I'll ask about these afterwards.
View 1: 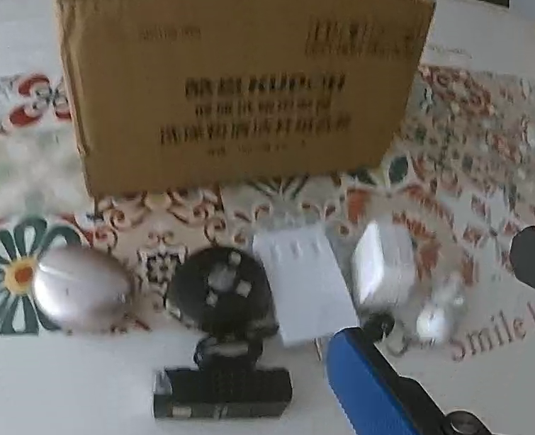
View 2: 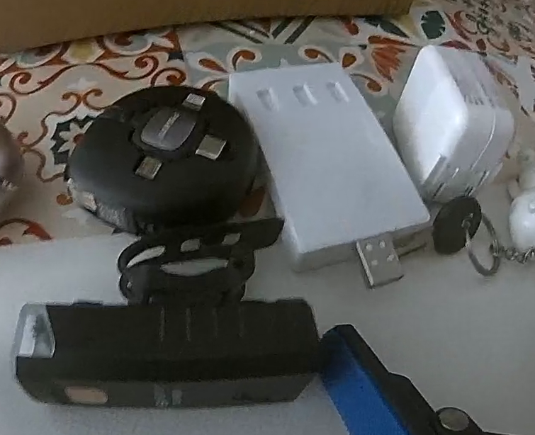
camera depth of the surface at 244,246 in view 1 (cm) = 28.9
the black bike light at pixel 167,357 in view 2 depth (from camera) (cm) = 8.8
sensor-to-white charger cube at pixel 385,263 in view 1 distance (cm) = 24.3
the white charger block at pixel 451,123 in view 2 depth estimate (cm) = 12.8
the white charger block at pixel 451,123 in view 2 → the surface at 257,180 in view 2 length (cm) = 6.6
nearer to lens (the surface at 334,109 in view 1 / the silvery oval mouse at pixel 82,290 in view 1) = silvery oval mouse at pixel 82,290 in view 1
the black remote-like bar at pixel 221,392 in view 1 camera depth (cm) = 20.1
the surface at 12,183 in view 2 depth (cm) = 11.7
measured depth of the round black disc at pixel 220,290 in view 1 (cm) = 23.6
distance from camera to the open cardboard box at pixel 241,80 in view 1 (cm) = 24.4
